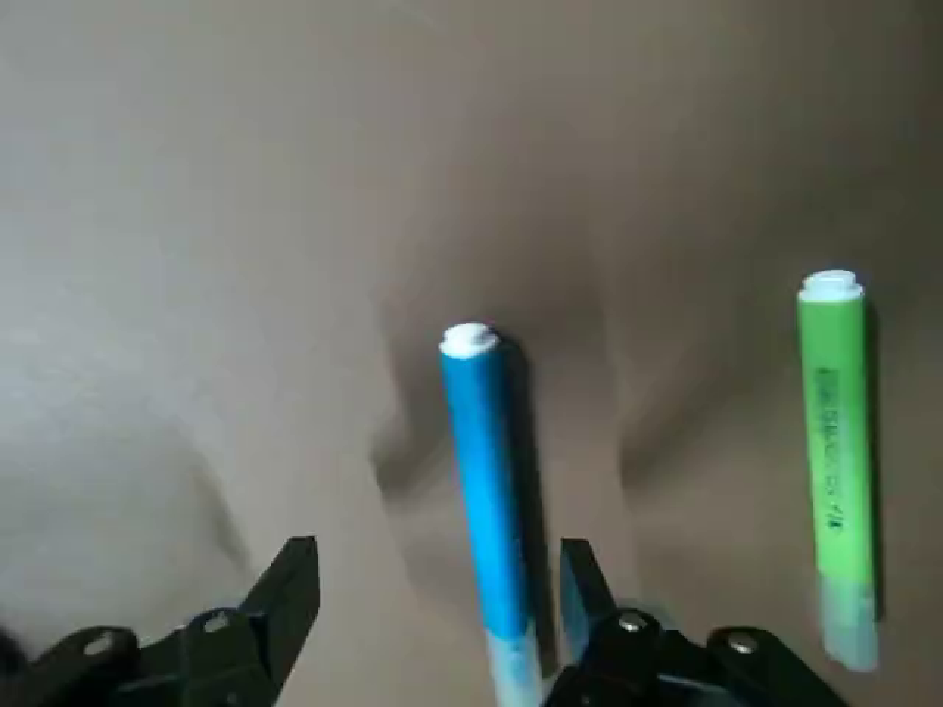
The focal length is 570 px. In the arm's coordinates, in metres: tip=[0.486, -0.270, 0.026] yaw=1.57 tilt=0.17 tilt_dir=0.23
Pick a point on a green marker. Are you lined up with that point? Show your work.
Green marker: pixel (834, 458)
Spot straight below the gripper: (443, 517)
Offset right in the picture ≈ 0.114 m
Offset up in the picture ≈ 0.020 m
Picture right, in the arm's axes = (cos(yaw), sin(yaw)) = (cos(1.57), sin(1.57)) = (0.001, 1.000)
Picture up, in the arm's axes = (-sin(yaw), cos(yaw)) = (-1.000, 0.001)
Move = offset right × picture right + offset up × picture up = 0.114 × (0.001, 1.000) + 0.020 × (-1.000, 0.001) = (-0.020, 0.114) m
Target = tip + move = (0.486, -0.270) + (-0.020, 0.114) = (0.466, -0.156) m
Length of the move = √((-0.020)² + 0.114²) = 0.116 m
Lined up (within 0.02 m)? 0.116 ≥ 0.02, so no
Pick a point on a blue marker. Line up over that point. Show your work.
Blue marker: pixel (488, 486)
Spot straight below the gripper: (443, 517)
Offset right in the picture ≈ 0.014 m
Offset up in the picture ≈ 0.015 m
Picture right, in the arm's axes = (cos(yaw), sin(yaw)) = (cos(1.57), sin(1.57)) = (0.001, 1.000)
Picture up, in the arm's axes = (-sin(yaw), cos(yaw)) = (-1.000, 0.001)
Move = offset right × picture right + offset up × picture up = 0.014 × (0.001, 1.000) + 0.015 × (-1.000, 0.001) = (-0.015, 0.014) m
Target = tip + move = (0.486, -0.270) + (-0.015, 0.014) = (0.471, -0.256) m
Length of the move = √((-0.015)² + 0.014²) = 0.021 m
Lined up before the move (within 0.02 m)? 0.021 ≥ 0.02, so no
